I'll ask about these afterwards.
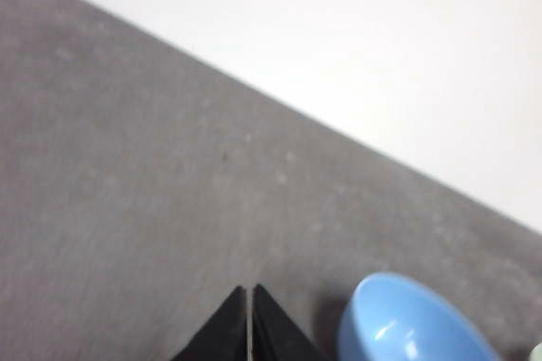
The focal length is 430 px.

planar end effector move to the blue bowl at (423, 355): Right by 14 cm and down by 17 cm.
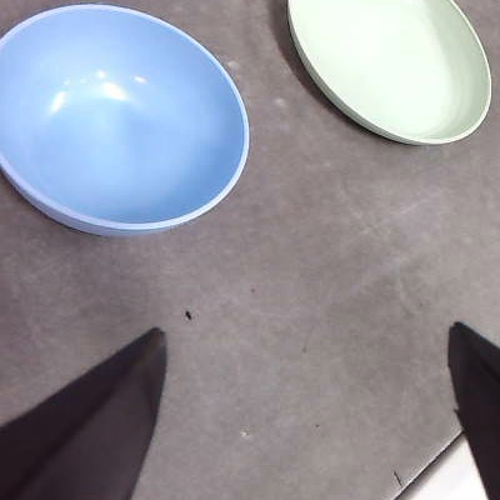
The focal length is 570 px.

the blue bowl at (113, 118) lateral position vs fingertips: Left by 12 cm.
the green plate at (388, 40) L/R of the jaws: Right.
